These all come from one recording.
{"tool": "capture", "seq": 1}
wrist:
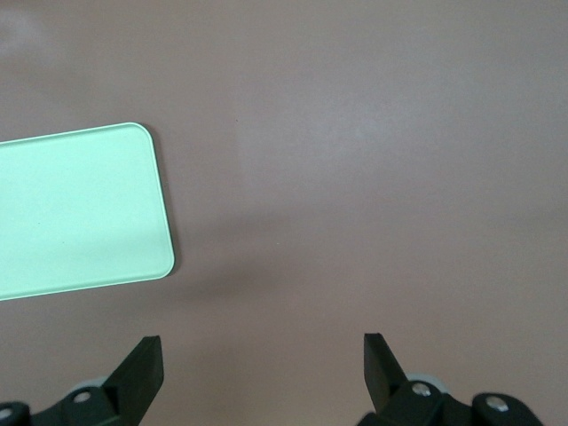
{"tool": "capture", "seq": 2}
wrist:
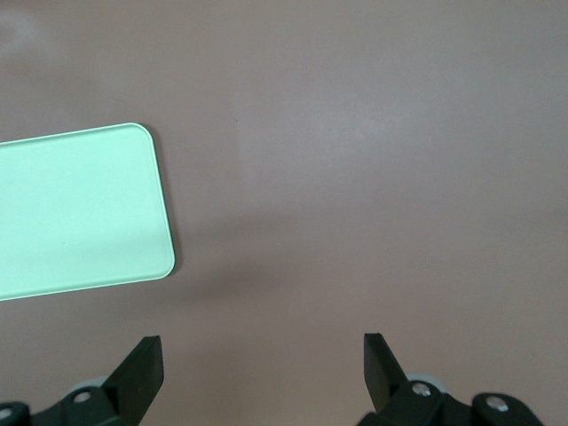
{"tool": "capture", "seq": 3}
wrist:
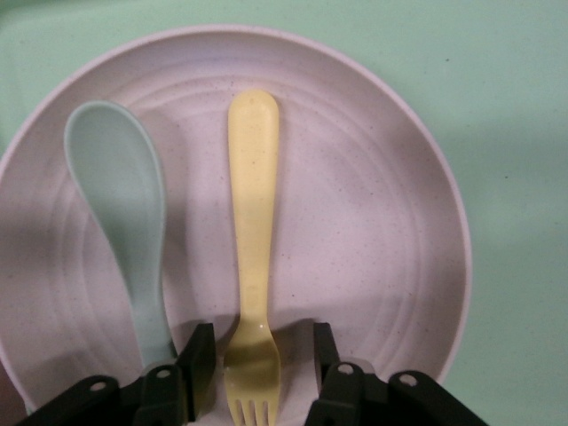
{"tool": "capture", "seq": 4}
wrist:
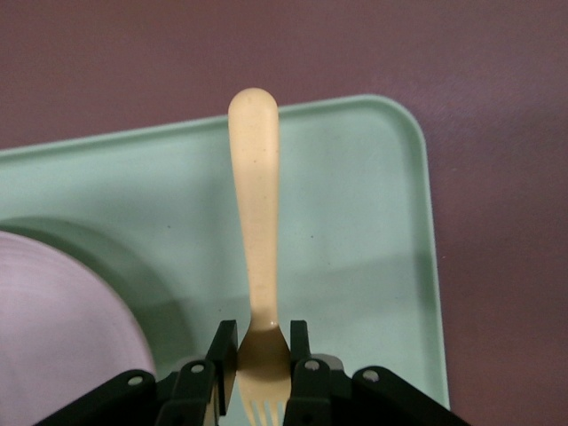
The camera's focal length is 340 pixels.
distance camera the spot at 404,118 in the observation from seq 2 21.9 inches
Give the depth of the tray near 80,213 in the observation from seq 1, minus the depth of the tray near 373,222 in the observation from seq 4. 14.6 inches
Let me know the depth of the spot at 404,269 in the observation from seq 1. 23.2 inches
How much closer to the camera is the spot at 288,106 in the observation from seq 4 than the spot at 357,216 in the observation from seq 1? 14.8 inches
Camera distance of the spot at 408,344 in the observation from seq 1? 23.9 inches
